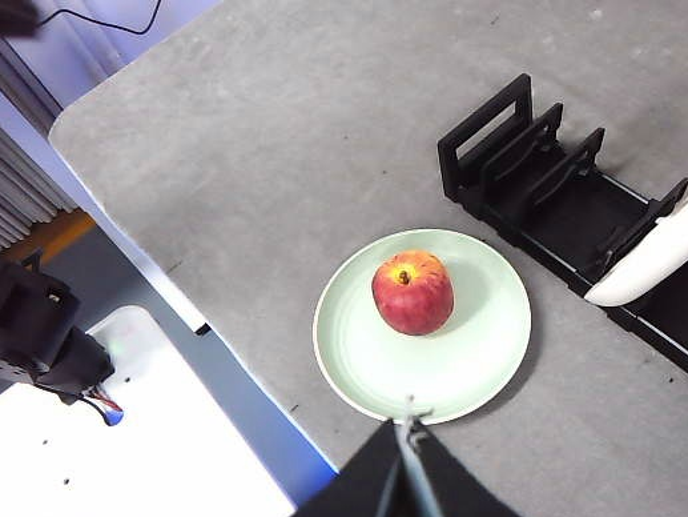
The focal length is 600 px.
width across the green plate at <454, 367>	20.0 cm
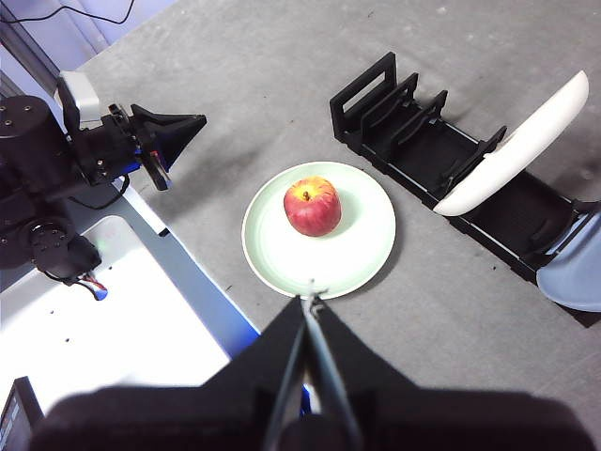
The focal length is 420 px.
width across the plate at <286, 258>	19.9 cm
